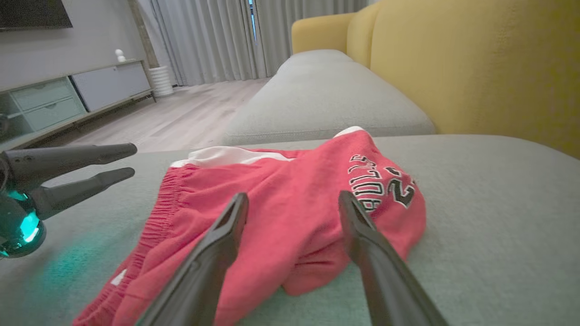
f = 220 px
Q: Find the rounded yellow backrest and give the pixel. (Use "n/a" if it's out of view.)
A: (475,68)
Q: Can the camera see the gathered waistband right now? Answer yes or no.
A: Yes
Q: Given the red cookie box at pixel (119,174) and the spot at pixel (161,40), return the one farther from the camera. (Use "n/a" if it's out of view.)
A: n/a
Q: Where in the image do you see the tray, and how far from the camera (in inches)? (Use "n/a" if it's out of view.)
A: n/a
